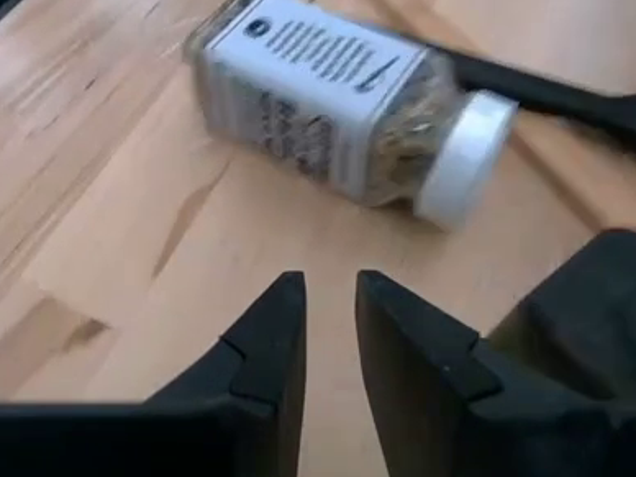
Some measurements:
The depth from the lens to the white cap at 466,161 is 6 inches.
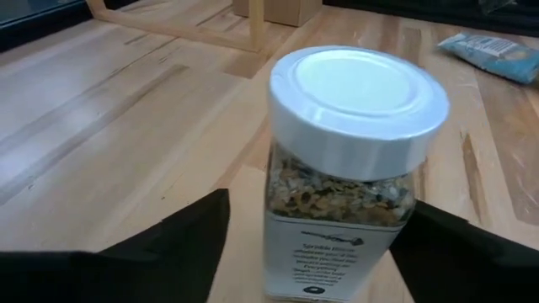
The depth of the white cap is 3 inches.
